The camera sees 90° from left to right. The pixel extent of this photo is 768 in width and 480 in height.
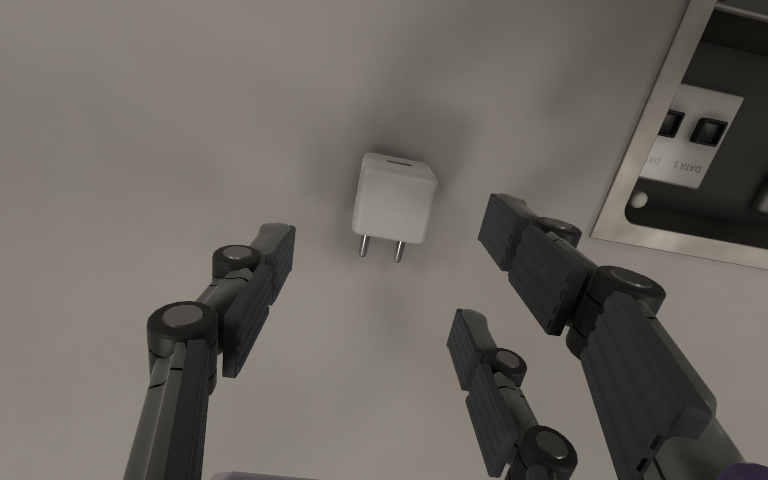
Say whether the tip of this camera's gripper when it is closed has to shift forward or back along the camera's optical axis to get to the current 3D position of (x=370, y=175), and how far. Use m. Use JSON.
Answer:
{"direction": "forward", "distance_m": 0.024}

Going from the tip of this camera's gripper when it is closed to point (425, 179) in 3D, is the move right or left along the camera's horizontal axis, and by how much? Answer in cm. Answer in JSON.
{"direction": "right", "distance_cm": 1.9}

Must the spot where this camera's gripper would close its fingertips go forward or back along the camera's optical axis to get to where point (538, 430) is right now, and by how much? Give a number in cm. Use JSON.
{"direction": "back", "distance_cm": 3.3}

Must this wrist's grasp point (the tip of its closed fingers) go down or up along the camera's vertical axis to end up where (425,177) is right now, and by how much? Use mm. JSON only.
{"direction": "up", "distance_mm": 44}

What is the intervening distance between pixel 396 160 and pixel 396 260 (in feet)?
0.173

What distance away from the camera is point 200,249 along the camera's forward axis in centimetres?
22.5

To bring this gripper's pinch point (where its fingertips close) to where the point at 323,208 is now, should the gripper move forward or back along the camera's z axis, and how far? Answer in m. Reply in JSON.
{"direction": "forward", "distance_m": 0.071}

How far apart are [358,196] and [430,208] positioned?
0.034 m

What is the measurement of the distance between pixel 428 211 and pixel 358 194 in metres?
0.033

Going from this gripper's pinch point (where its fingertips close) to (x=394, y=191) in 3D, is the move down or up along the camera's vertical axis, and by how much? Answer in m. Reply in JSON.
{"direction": "up", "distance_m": 0.038}

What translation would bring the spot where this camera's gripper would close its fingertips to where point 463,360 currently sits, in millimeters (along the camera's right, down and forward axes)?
(33, 33, 9)

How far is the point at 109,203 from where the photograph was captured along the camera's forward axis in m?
0.213

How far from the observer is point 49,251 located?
0.223 meters

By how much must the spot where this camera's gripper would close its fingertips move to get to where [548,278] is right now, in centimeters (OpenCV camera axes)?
(4.4, -0.6, -4.5)

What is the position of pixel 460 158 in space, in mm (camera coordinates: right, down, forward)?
(42, -44, 209)

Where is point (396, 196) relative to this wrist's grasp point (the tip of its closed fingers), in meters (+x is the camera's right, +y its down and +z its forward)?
(0.006, -0.036, 0.028)

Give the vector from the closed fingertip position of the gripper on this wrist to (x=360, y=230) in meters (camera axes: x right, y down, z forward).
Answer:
(-0.011, -0.020, 0.034)

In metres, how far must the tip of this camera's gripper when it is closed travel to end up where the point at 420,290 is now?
0.097

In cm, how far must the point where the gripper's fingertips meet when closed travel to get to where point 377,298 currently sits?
9.7

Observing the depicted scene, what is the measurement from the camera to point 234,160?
20.6 centimetres
